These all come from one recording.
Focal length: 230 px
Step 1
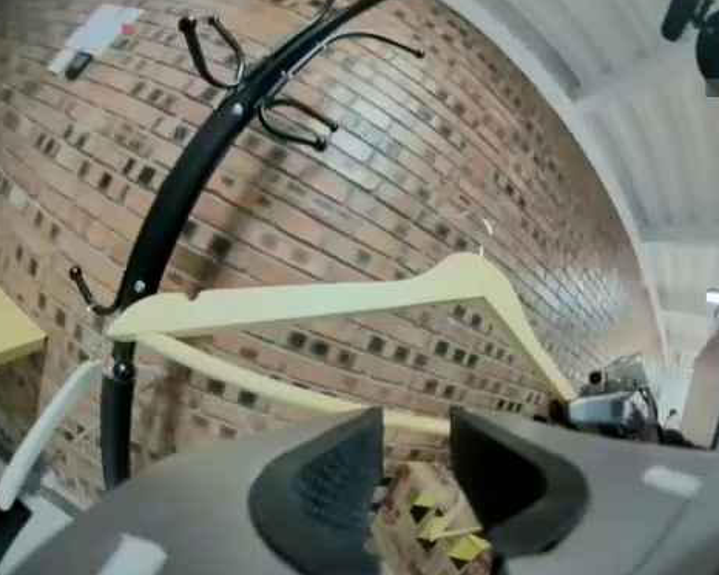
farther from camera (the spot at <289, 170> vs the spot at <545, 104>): the spot at <545, 104>
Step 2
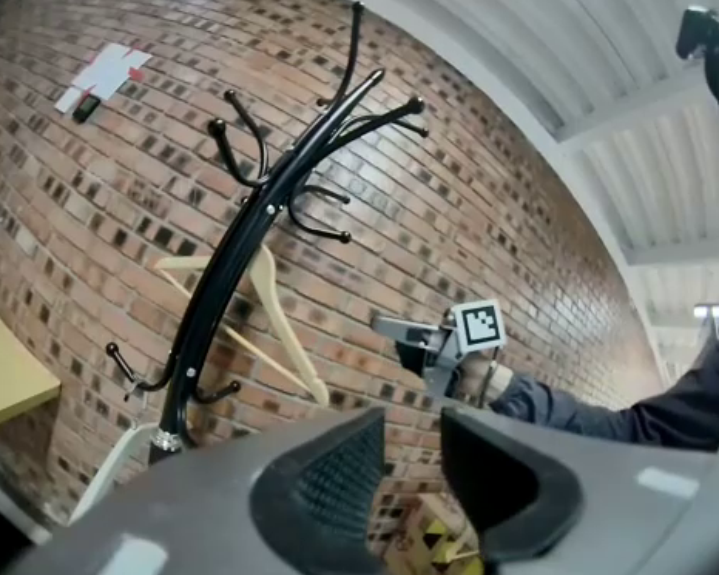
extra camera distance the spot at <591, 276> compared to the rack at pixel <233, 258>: 669 millimeters
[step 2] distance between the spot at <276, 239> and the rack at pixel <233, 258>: 282 millimeters
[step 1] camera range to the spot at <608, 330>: 935 millimeters
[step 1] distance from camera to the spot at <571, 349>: 819 millimeters
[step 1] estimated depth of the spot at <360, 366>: 592 millimeters
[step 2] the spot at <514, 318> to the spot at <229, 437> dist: 1022 millimeters
